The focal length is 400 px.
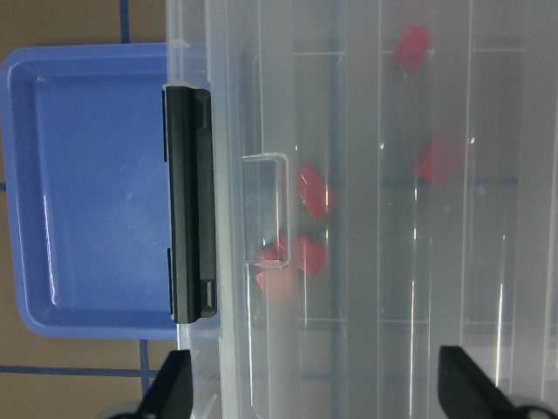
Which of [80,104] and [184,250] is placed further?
[80,104]

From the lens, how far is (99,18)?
459mm

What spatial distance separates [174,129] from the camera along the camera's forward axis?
29.3cm

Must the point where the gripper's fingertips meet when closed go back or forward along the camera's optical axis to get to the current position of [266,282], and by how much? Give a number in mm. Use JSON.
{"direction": "forward", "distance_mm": 294}

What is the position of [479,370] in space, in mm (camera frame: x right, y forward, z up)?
(61, 123, -49)

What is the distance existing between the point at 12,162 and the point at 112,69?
0.507ft

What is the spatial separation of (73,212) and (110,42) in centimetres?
20.4

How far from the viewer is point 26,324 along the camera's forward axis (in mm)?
483

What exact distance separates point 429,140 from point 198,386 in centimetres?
34.1

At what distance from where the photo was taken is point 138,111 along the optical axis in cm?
46.8

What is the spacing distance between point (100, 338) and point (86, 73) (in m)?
0.31

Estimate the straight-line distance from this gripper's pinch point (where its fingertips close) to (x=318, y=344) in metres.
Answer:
0.34

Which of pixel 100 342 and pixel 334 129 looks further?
pixel 100 342

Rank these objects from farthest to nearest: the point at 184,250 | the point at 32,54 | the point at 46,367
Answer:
the point at 46,367 → the point at 32,54 → the point at 184,250

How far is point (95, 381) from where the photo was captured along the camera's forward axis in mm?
516

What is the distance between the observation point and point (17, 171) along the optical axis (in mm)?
460

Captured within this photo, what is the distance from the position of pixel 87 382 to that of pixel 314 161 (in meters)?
0.40

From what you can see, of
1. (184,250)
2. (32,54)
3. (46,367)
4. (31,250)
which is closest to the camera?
(184,250)

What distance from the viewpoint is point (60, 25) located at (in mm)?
463

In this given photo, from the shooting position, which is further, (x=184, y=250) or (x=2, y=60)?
(x=2, y=60)

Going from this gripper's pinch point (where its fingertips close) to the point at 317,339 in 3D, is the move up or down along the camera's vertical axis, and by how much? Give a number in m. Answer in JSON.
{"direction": "down", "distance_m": 0.096}

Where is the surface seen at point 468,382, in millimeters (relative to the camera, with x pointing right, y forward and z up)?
(56, 120, -51)

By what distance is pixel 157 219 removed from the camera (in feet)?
1.58

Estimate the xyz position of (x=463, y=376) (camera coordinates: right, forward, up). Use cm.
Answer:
(5.6, 12.4, -5.1)

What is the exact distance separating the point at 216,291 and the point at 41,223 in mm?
297

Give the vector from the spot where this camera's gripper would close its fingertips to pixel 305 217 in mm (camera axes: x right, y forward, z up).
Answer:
(16, 306, 50)

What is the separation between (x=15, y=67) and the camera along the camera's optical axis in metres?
0.45
